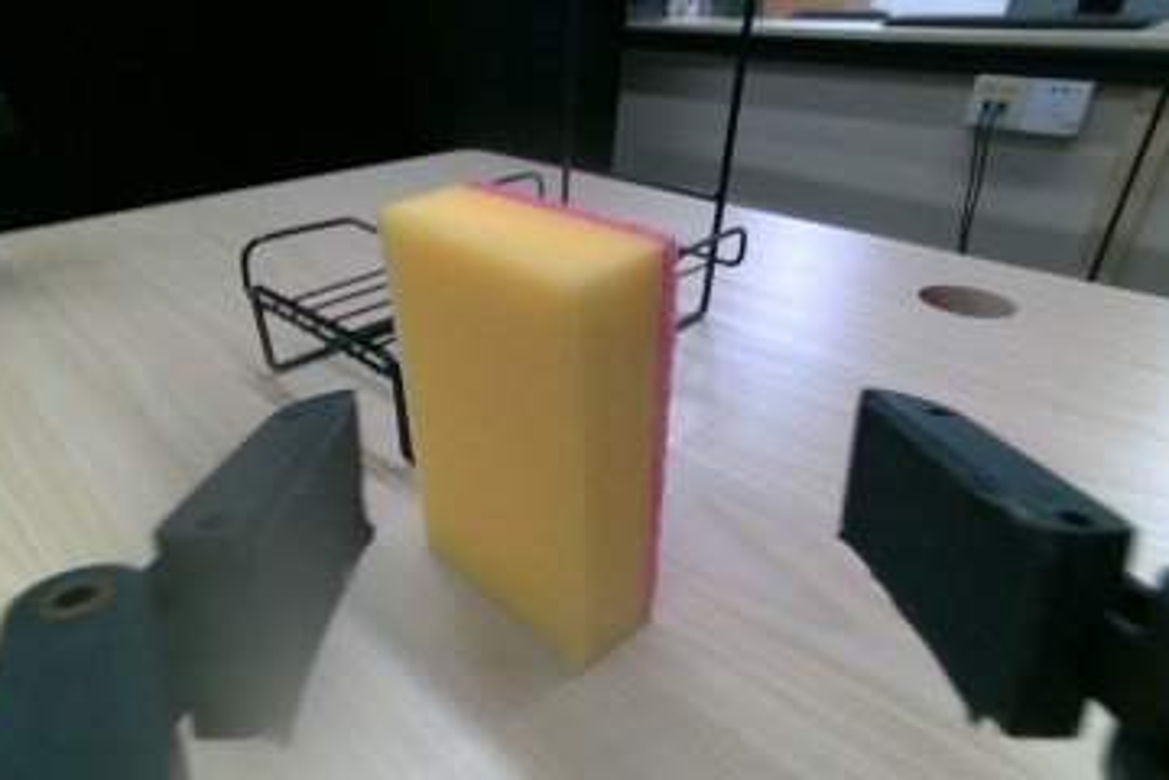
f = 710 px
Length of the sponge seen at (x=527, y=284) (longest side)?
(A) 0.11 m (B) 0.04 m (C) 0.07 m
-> (A) 0.11 m
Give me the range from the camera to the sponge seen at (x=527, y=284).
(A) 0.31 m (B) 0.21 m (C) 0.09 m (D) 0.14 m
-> (D) 0.14 m
